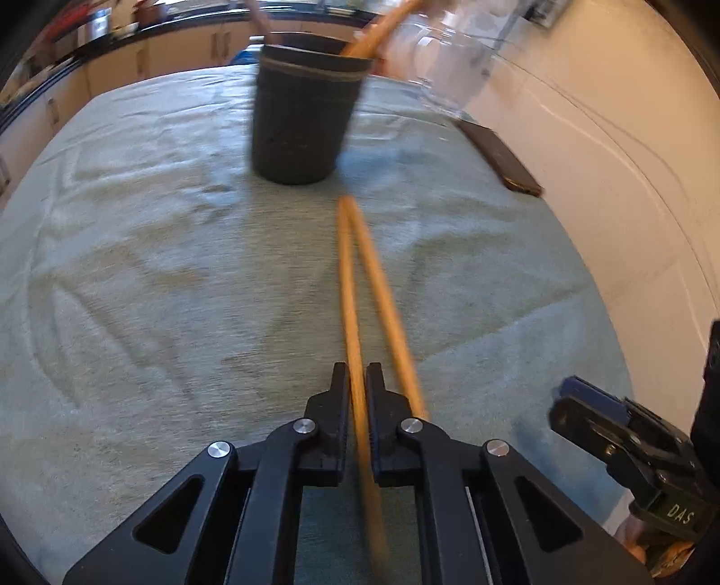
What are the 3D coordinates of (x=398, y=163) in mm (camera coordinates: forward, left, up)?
(232, -37, 127)

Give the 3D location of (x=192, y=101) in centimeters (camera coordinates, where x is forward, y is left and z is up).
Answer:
(22.2, 19.8, 23.9)

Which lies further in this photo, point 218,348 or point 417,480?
point 218,348

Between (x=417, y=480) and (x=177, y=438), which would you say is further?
(x=177, y=438)

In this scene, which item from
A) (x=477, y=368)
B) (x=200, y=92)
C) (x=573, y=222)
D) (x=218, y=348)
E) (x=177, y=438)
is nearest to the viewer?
(x=177, y=438)

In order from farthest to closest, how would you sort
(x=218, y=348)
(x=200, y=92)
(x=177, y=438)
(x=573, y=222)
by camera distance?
1. (x=573, y=222)
2. (x=200, y=92)
3. (x=218, y=348)
4. (x=177, y=438)

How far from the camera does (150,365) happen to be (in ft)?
0.338

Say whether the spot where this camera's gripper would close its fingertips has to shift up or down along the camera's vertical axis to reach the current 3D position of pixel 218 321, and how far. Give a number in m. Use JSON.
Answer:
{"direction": "up", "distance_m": 0.024}

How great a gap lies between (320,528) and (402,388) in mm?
80

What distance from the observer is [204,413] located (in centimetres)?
10.2

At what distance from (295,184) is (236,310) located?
0.104 metres

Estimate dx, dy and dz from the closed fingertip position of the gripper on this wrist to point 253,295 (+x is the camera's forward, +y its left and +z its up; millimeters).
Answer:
(5, 54, 37)

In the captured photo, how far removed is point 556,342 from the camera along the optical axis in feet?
0.584

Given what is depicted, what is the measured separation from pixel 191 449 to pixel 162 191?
16.9 centimetres

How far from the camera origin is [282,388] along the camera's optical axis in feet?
0.387

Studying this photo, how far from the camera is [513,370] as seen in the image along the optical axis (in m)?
0.155

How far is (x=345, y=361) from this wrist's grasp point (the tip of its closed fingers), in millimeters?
8

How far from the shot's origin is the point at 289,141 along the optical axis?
0.491 feet

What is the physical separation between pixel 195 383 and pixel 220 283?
54 millimetres

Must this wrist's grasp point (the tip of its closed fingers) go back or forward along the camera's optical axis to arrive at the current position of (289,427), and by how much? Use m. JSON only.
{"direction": "back", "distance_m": 0.052}

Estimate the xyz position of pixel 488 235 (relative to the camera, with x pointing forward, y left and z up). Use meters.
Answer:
(0.216, -0.113, 0.056)

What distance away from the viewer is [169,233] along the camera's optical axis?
0.138 meters

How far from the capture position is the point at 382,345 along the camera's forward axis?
141 millimetres

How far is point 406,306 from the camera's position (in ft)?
0.515

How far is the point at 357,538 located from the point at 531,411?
0.423 feet

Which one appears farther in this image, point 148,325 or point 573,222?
point 573,222

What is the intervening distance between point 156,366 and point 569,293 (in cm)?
32.8
